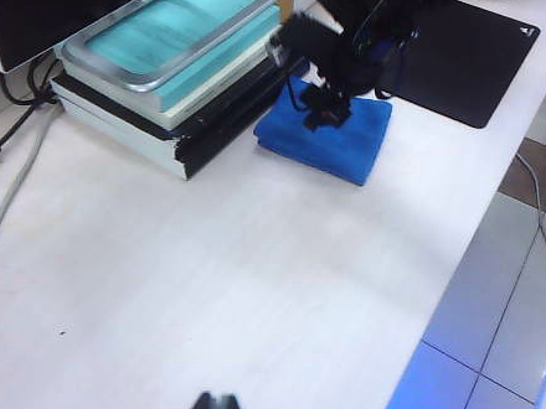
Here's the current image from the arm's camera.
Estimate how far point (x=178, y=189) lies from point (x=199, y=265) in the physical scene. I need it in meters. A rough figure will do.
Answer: About 0.12 m.
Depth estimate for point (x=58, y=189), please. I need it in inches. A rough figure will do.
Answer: About 26 in.
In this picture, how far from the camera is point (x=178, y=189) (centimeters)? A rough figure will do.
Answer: About 68 cm.
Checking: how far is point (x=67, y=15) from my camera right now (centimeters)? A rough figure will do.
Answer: About 56 cm.
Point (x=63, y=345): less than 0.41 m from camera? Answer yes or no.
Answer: No.
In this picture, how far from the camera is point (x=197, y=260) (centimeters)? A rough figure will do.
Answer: About 62 cm.
